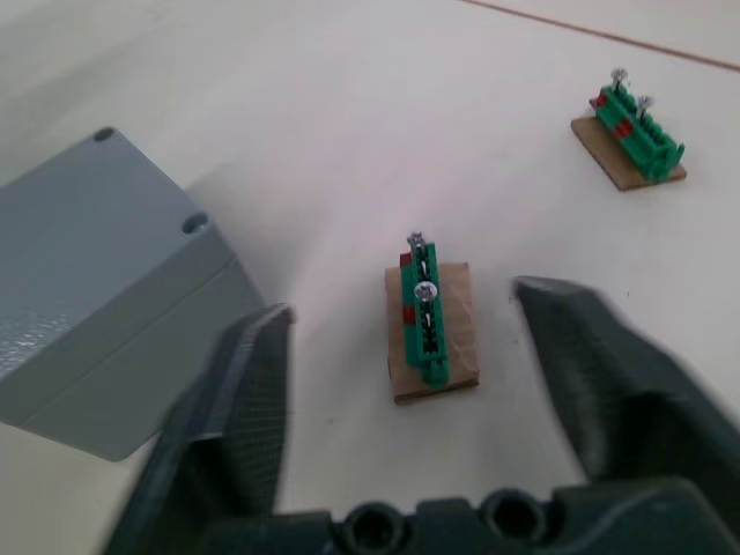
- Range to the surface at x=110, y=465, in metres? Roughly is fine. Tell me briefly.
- The distance from the camera to the surface at x=110, y=465 is 0.13 m.
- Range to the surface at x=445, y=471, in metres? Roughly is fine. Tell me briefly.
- The distance from the camera to the surface at x=445, y=471 is 0.12 m.
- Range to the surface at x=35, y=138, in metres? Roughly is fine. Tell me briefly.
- The distance from the camera to the surface at x=35, y=138 is 0.24 m.
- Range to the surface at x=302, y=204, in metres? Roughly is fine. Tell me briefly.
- The distance from the camera to the surface at x=302, y=204 is 0.19 m.
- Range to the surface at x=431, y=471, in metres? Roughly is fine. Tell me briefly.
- The distance from the camera to the surface at x=431, y=471 is 0.12 m.
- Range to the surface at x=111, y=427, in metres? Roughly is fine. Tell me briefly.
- The distance from the camera to the surface at x=111, y=427 is 0.13 m.
